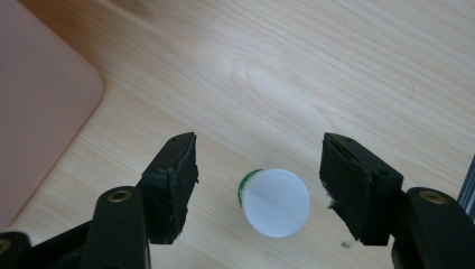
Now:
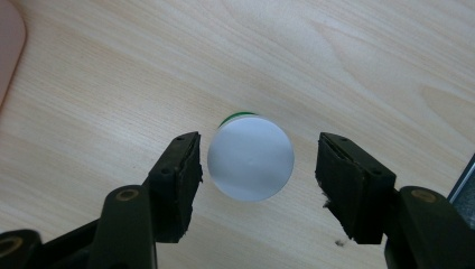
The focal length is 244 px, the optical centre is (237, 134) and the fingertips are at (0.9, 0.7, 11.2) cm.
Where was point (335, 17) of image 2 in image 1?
[333, 104]
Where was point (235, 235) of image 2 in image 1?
out of view
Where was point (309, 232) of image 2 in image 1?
out of view
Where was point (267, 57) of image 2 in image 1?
[283, 129]
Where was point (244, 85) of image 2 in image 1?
[264, 148]
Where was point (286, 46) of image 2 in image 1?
[297, 122]
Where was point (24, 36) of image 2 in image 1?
[100, 97]
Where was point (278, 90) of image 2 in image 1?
[290, 154]
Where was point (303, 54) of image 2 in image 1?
[310, 128]
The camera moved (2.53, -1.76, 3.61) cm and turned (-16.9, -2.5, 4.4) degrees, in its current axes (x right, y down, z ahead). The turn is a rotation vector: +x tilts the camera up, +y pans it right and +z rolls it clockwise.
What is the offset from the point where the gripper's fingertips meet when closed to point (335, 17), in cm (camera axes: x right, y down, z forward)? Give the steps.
Match in image 1: (333, 104)
Lens distortion: small
With the camera's turn undone = (333, 104) rotated by (16.9, 2.5, -4.4) degrees = (349, 16)
Disparity in x = 349 - 335 = 14 px
Pixels from centre = 349 - 237 = 112 px
Depth = (focal length · move right - pixels from centre · move ahead) / disparity = (244 · 2.53 - 112 · 3.61) / 14 = (617.32 - 404.32) / 14 = 213 / 14 = 15.2 cm
Right of the camera = (x - centre x) · depth / focal length = (335 - 237) · 15.2 / 244 = 6.1 cm
Down from the camera = (y - centre y) · depth / focal length = (17 - 134) · 15.2 / 244 = -7.3 cm
From the fingertips = (right, down, depth) - fingertips = (6.1, -7.3, 15.2) - (0.9, 0.7, 11.2) = (5.2, -8.0, 4.0) cm
Would the fingertips close on that exact spot? no
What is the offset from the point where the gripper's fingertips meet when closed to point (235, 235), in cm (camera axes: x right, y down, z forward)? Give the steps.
Match in image 1: out of view, so can't triangulate
Estimated depth ≈ 17.5 cm
Right of the camera = (x - centre x) · depth / focal length = (235 - 237) · 17.5 / 244 = -0.1 cm
Down from the camera = (y - centre y) · depth / focal length = (235 - 134) · 17.5 / 244 = 7.2 cm
From the fingertips = (right, down, depth) - fingertips = (-0.1, 7.2, 17.5) - (0.9, 0.7, 11.2) = (-1.0, 6.5, 6.3) cm
Would the fingertips close on that exact spot? no
